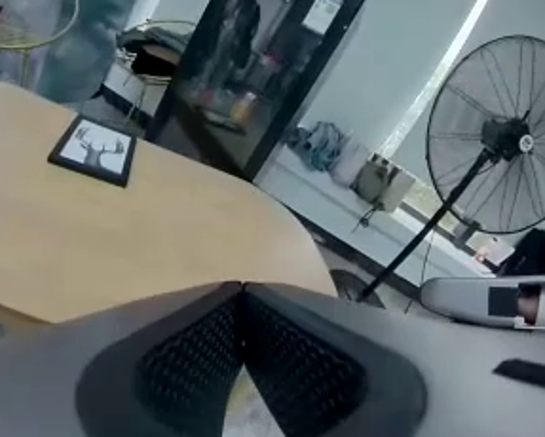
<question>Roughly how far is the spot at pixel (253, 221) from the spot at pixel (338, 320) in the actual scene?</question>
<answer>Approx. 604 millimeters.</answer>
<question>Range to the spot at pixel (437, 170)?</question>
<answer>Approx. 1098 millimeters.</answer>
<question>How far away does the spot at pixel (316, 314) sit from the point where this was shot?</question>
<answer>Approx. 94 millimeters.</answer>
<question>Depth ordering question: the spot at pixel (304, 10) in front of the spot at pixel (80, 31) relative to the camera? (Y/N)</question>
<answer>Y.</answer>
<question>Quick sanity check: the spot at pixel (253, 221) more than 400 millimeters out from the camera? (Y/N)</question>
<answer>Y.</answer>
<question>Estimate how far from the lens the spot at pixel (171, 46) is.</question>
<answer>Approx. 1121 millimeters.</answer>
